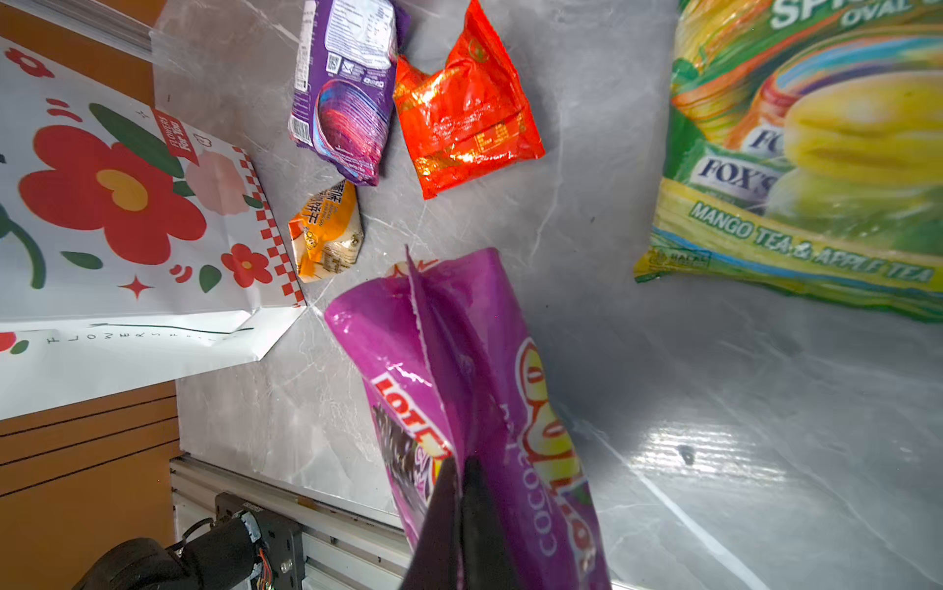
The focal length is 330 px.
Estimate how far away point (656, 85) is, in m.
0.166
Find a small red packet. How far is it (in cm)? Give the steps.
Pixel: (466, 119)
Opposite edges: (399, 118), (517, 74)
Size in pixels = sqrt((517 - 399)^2 + (118 - 74)^2) = 126 px
Real size ≈ 7.3 cm
Depth = focal length * real size / size in pixels = 330 * 7.3 / 126 = 19.1 cm
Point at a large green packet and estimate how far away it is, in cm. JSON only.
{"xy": [800, 193], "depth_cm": 11.5}
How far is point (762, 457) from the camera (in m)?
0.145
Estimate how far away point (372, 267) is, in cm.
28.5
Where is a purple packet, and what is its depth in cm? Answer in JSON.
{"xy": [351, 35], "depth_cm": 24.0}
